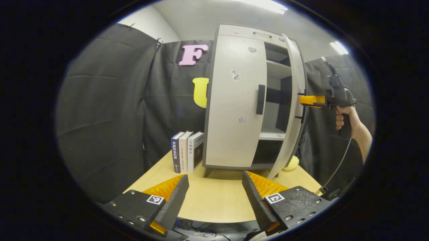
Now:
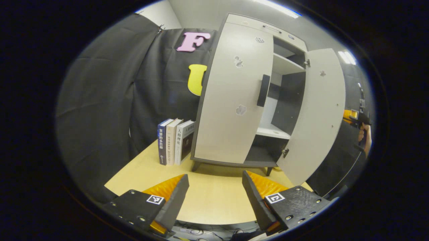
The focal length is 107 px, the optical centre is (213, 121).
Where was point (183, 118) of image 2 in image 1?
[193, 131]
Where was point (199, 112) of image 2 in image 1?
[206, 123]
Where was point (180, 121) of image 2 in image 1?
[190, 133]
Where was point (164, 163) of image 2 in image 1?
[178, 171]
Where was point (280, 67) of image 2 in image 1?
[276, 72]
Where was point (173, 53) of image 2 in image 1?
[175, 67]
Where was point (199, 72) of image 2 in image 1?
[203, 85]
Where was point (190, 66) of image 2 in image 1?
[193, 80]
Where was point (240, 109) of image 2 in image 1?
[242, 119]
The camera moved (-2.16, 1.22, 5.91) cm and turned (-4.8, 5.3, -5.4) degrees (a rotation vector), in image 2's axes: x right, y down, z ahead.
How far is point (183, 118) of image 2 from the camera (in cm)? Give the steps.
Match in image 1: (193, 131)
Lens distortion: small
Corrected for the turn = (193, 131) rotated by (4.8, -5.3, 5.4) degrees = (182, 120)
Shift in y = 120 - 118 = 2 px, too small to triangulate
Depth ~ 86.2 cm
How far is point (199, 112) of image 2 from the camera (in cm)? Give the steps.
Match in image 1: (206, 123)
Lens distortion: small
Corrected for the turn = (206, 123) rotated by (4.8, -5.3, 5.4) degrees = (196, 113)
Shift in x = 196 - 199 = -3 px, too small to triangulate
Depth ~ 44.0 cm
